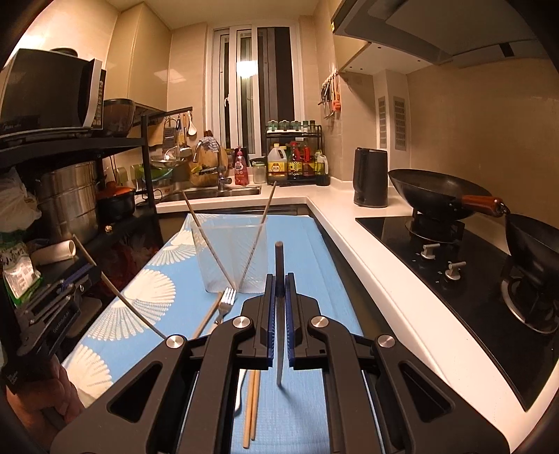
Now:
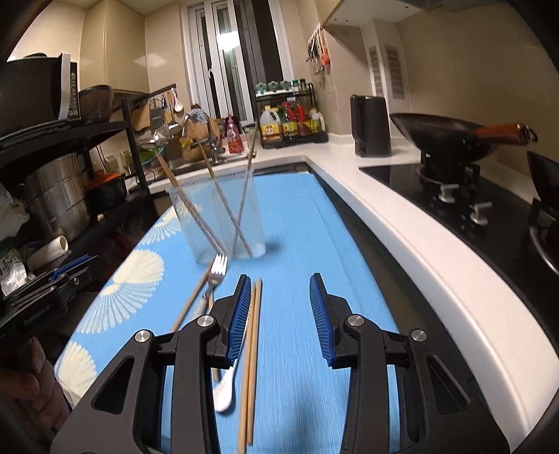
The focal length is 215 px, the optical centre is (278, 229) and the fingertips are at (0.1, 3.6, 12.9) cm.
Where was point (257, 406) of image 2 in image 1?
[259, 409]
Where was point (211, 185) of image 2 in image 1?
[229, 228]
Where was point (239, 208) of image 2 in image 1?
[251, 250]
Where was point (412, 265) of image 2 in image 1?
[388, 312]
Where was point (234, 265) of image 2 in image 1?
[240, 297]
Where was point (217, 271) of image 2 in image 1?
[226, 301]
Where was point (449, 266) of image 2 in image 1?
[418, 314]
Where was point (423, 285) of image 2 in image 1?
[396, 329]
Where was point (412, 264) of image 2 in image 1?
[388, 311]
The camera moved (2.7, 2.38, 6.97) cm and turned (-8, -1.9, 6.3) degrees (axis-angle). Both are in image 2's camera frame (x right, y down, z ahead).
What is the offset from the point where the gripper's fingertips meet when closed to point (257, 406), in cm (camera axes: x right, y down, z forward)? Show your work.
Match in image 1: (259, 409)
Lens distortion: too large to triangulate
Estimated depth ≈ 15.5 cm
Right of the camera ≈ -2.1 cm
Down from the camera ≈ 17.2 cm
Offset = (right, down, depth) − fingertips = (-2.1, 17.2, 15.5) − (0.1, 3.6, 12.9) = (-2.2, 13.6, 2.6) cm
If I closed now, would that point be between the fingertips? no
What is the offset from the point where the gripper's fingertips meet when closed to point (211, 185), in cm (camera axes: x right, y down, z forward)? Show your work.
Match in image 1: (229, 228)
Lens distortion: too large to triangulate
Estimated depth ≈ 32.1 cm
Right of the camera ≈ -10.6 cm
Down from the camera ≈ -6.9 cm
Offset = (right, down, depth) − fingertips = (-10.6, -6.9, 32.1) − (0.1, 3.6, 12.9) = (-10.7, -10.5, 19.2) cm
If I closed now, would that point be between the fingertips? no
